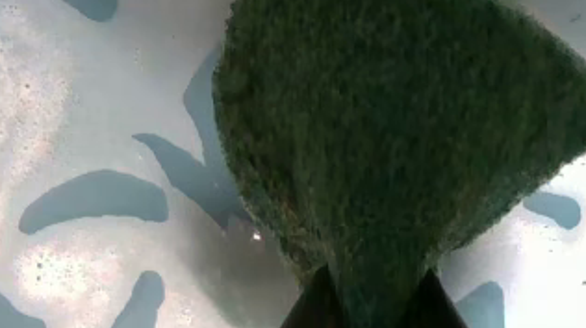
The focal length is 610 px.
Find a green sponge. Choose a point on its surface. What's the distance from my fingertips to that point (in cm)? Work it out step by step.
Where the fingertips would meet: at (368, 299), depth ≈ 9.5 cm
Green sponge: at (412, 104), depth ≈ 8.1 cm
Ahead = object depth − fingertip depth = 8.1 − 9.5 = -1.4 cm
Right of the fingertips ≈ 0.6 cm
Down from the fingertips ≈ -3.1 cm
Straight-line distance = √(ahead² + right² + down²) = √((-1.4)² + 0.6² + (-3.1)²) = 3.5 cm
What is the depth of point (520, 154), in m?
0.08
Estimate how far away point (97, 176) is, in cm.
13.6
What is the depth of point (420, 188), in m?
0.08
